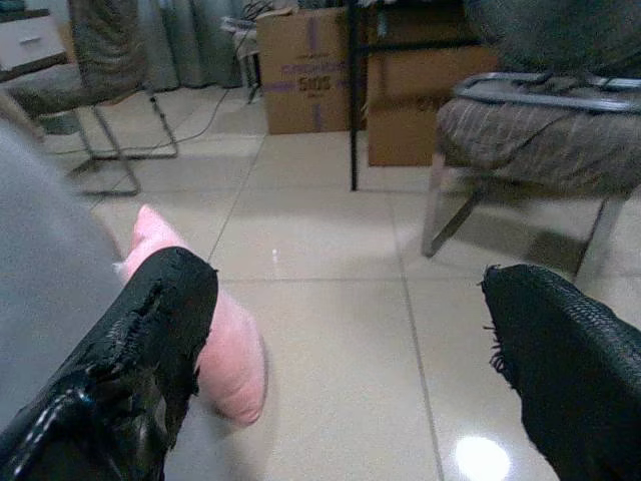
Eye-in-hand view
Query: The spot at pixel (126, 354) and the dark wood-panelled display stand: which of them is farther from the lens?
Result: No dark wood-panelled display stand in view, so I can't say.
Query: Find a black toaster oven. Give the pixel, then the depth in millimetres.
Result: I don't see the black toaster oven anywhere in the frame.
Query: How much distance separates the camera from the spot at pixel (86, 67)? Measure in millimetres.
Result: around 1274 millimetres
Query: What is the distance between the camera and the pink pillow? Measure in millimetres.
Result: around 711 millimetres
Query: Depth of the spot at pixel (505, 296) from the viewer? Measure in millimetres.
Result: around 93 millimetres
